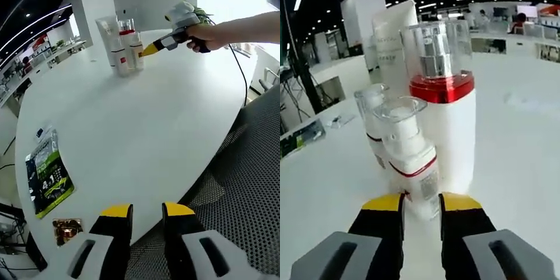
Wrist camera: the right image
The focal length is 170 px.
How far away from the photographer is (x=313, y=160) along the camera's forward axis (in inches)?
10.38

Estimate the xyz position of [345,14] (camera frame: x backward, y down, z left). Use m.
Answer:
(-3.342, -3.459, 2.146)

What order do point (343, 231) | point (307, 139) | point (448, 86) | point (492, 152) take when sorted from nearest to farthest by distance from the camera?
point (448, 86)
point (343, 231)
point (492, 152)
point (307, 139)

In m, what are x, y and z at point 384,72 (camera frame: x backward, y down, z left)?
(-0.137, -0.060, 0.032)

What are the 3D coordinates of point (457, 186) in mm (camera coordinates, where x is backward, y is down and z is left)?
(-141, 42, -33)

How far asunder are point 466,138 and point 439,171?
0.034 meters

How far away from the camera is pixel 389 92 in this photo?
13.6 centimetres

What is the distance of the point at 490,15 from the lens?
3.760m

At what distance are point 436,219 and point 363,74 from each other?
6.686ft

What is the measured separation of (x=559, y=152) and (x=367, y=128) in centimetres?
25.5

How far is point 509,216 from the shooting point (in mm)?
139

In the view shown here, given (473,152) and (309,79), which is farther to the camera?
(309,79)

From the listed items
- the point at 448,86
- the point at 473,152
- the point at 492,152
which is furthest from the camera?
the point at 492,152

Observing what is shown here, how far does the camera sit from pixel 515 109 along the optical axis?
29.2 cm

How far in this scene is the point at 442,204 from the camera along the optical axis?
3.74 inches

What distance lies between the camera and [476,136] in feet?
0.824

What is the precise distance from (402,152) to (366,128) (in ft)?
0.214

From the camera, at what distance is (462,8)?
13.231 ft

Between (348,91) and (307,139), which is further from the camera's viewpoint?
(348,91)

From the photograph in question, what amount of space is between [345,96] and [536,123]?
1.956 metres

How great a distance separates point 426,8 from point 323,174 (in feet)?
20.908

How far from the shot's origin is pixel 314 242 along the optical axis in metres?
0.138

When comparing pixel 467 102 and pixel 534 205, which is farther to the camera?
pixel 534 205
